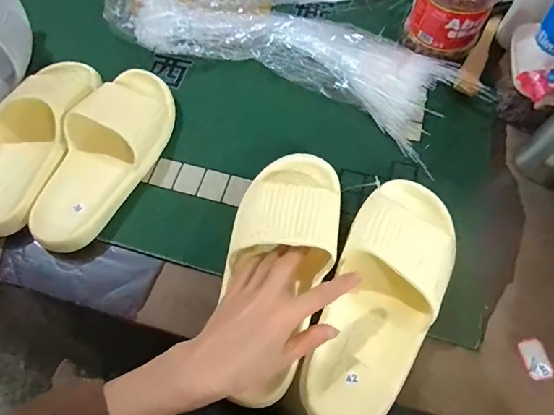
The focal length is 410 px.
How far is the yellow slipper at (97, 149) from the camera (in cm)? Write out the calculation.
Edges: (159, 77), (32, 237)
Actual size parallel to the image plane ~ 23.7 cm
Size in pixels = sqrt((159 - 32)**2 + (237 - 77)**2) = 204 px
Distance = focal length * actual size / size in pixels = 410 * 23.7 / 204 = 47.6 cm
